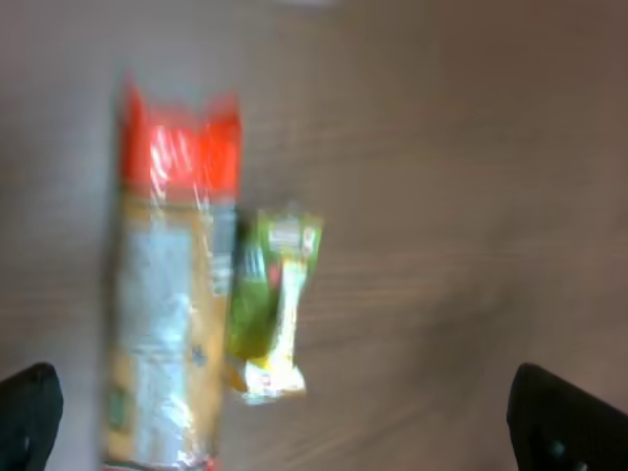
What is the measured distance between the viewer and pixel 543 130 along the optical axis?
509 mm

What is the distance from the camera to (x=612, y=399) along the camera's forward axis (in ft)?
2.116

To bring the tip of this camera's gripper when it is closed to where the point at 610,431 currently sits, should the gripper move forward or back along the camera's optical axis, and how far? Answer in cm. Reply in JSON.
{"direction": "back", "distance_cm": 2.5}

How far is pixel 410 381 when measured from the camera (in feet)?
1.442

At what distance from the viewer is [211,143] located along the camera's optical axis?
27.6 centimetres

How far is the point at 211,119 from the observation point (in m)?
0.311

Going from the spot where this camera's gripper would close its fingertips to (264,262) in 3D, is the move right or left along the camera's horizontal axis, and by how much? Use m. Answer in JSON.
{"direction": "left", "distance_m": 0.026}

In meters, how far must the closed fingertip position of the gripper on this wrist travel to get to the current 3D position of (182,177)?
0.199

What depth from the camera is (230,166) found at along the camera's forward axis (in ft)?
0.937

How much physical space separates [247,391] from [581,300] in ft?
1.590

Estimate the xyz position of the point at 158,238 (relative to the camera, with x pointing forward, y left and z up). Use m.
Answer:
(0.261, 0.098, -0.002)

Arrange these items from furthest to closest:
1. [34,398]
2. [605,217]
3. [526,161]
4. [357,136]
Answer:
[605,217] → [526,161] → [357,136] → [34,398]

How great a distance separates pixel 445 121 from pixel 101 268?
342mm

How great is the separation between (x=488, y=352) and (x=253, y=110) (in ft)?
1.231

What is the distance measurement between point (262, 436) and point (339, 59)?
0.327 meters

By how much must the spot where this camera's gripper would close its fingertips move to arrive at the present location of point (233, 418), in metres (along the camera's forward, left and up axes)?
(0.248, 0.057, -0.116)

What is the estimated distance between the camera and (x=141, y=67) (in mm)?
284

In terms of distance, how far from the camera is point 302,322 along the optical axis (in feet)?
1.207

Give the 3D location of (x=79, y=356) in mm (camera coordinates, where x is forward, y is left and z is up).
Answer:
(279, 162, -84)

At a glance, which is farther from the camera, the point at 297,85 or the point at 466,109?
the point at 466,109

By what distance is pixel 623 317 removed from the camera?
0.639 meters

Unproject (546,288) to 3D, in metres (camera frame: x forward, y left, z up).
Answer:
(0.540, -0.281, -0.065)

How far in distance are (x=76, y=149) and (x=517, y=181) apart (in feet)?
1.462

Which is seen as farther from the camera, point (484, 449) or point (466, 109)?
point (484, 449)

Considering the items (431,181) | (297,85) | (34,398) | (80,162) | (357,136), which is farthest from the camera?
(431,181)

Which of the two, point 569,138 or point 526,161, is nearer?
point 526,161

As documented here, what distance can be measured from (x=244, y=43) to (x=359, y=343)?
27.7cm
